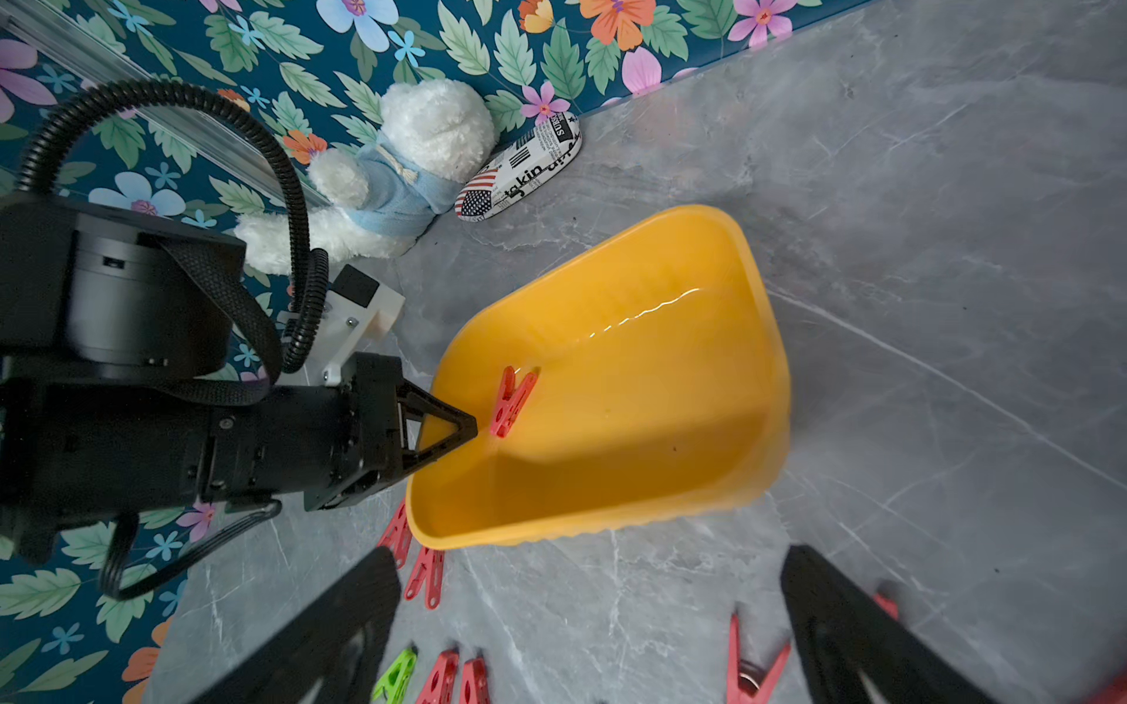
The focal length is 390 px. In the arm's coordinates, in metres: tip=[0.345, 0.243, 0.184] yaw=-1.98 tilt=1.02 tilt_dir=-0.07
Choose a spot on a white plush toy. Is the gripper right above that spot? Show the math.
White plush toy: at (389, 186)
Going straight down, the gripper lands at: (720, 564)
Gap right in the picture ≈ -0.274 m
Gap up in the picture ≈ 0.331 m
Picture right, in the arm's axes = (cos(yaw), sin(yaw)) = (cos(-1.98), sin(-1.98)) = (-0.398, -0.917)
Picture up, in the arm's axes = (-sin(yaw), cos(yaw)) = (0.917, -0.398)
Move = gap right * picture right + gap up * picture up = -0.274 * (-0.398, -0.917) + 0.331 * (0.917, -0.398) = (0.413, 0.120) m
Target = tip + move = (0.345, 0.243) + (0.413, 0.120) = (0.758, 0.363) m
Length of the move = sqrt(0.413^2 + 0.120^2) = 0.430 m
Lined up (within 0.02 m)? 0.430 >= 0.02, so no
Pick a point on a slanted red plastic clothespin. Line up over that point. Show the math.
Slanted red plastic clothespin: at (440, 680)
Going straight down, the gripper lands at: (720, 564)
Gap right in the picture ≈ -0.197 m
Gap up in the picture ≈ -0.069 m
Picture right, in the arm's axes = (cos(yaw), sin(yaw)) = (cos(-1.98), sin(-1.98)) = (-0.398, -0.917)
Picture up, in the arm's axes = (-sin(yaw), cos(yaw)) = (0.917, -0.398)
Move = gap right * picture right + gap up * picture up = -0.197 * (-0.398, -0.917) + (-0.069) * (0.917, -0.398) = (0.015, 0.208) m
Target = tip + move = (0.345, 0.243) + (0.015, 0.208) = (0.360, 0.451) m
Length of the move = sqrt(0.015^2 + 0.208^2) = 0.209 m
Lined up before the move (within 0.02 m)? 0.209 >= 0.02, so no
